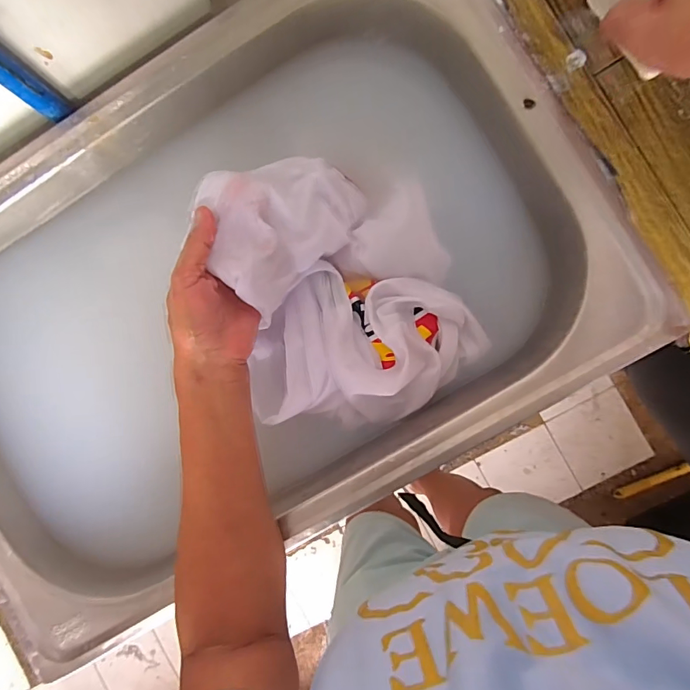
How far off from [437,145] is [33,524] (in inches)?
21.72

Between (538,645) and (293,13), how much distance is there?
17.49 inches

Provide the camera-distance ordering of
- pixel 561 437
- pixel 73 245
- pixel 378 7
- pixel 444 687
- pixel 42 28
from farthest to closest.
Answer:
pixel 561 437, pixel 73 245, pixel 378 7, pixel 42 28, pixel 444 687

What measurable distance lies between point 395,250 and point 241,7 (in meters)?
0.23

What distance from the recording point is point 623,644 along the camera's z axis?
0.646 feet

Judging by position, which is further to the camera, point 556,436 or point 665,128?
point 556,436

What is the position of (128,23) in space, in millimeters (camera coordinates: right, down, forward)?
(-174, -256, 328)

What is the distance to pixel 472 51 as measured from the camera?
35.9cm

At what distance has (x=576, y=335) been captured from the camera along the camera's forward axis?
1.212 ft

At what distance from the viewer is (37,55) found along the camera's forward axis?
30.7 centimetres

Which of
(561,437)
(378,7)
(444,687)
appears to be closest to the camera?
(444,687)

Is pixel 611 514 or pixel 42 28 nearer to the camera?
pixel 42 28

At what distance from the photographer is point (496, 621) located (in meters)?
0.22

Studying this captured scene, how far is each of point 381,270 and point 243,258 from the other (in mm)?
133

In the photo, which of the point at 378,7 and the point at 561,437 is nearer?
the point at 378,7

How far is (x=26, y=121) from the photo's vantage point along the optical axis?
1.236 ft

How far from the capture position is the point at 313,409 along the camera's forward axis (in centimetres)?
40.2

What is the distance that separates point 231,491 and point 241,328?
0.12 meters

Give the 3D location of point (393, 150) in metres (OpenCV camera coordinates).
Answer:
(0.049, -0.218, 0.500)

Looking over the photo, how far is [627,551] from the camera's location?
0.25m

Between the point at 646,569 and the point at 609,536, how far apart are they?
0.03m

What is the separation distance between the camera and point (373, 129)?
49.2 cm

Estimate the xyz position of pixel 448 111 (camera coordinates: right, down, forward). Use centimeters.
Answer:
(10.0, -23.5, 45.8)
